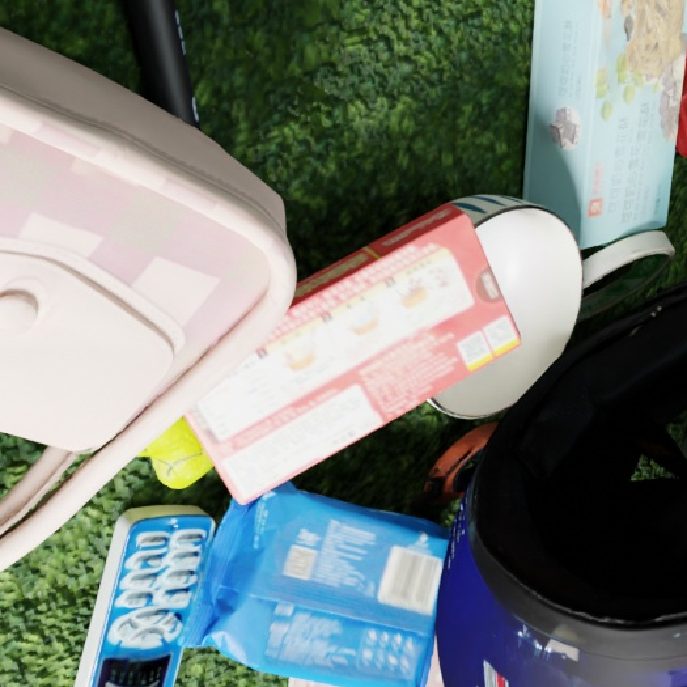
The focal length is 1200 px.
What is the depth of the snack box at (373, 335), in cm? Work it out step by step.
Endpoints: (196, 437), (490, 269)
Physical size ≈ 15.4 cm
Apparent size = √((490 − 196)² + (437 − 269)²) = 339 px
Distance = focal length × physical size ÷ apparent size = 1200 × 15.4 ÷ 339 = 54.5 cm
